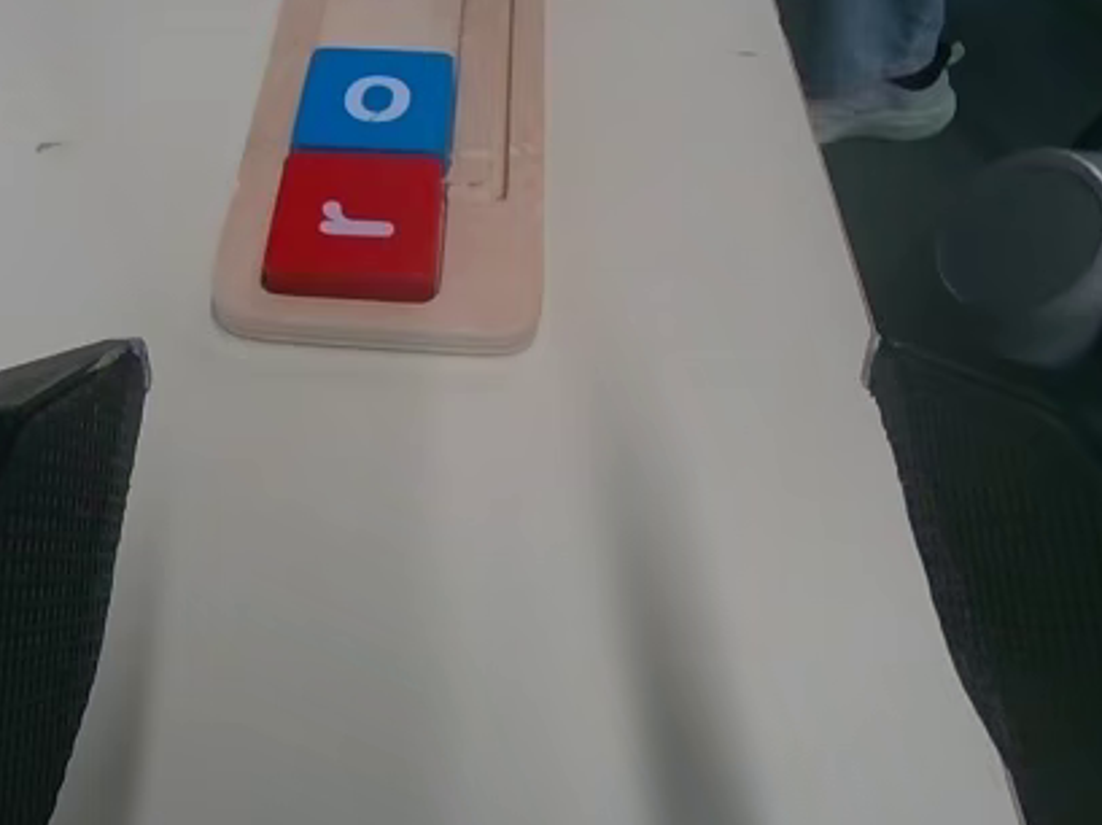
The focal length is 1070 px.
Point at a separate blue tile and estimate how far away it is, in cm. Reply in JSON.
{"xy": [373, 98], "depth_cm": 21.8}
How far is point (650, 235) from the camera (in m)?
0.209
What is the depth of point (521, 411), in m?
0.183
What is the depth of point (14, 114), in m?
0.233
